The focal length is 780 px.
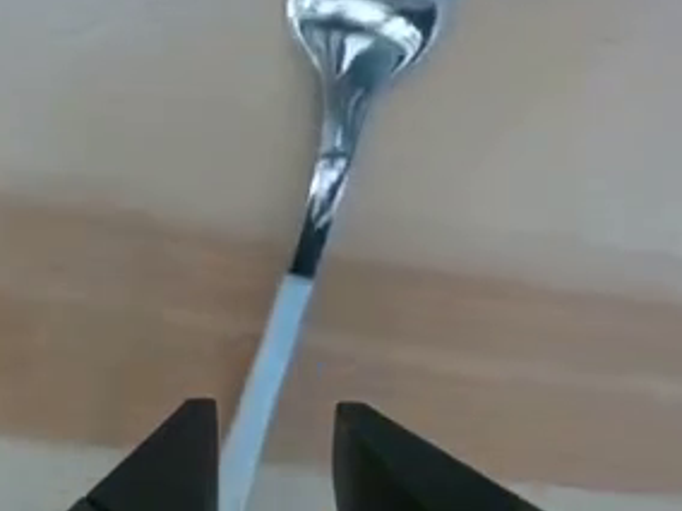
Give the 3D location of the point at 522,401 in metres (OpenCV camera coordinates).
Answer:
(0.030, 0.025, 0.140)

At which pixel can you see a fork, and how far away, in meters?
(327, 149), 0.118 meters

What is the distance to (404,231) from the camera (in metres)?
0.130

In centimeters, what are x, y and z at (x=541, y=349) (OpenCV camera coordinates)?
(3.3, 1.6, 13.9)

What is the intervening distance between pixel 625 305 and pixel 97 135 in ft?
0.304

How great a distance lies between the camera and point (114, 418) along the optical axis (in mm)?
123

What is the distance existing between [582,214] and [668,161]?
0.017 metres

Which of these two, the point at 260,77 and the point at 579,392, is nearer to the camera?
the point at 260,77

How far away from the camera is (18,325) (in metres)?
0.117

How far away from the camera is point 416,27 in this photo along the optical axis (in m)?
0.121

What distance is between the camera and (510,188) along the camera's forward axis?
0.133m

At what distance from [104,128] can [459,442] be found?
0.080m

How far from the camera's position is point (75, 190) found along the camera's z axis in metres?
0.116

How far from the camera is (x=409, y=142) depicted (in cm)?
12.8

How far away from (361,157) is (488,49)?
0.085 ft

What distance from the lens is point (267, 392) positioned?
12.2 cm

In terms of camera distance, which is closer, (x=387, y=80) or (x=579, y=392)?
(x=387, y=80)
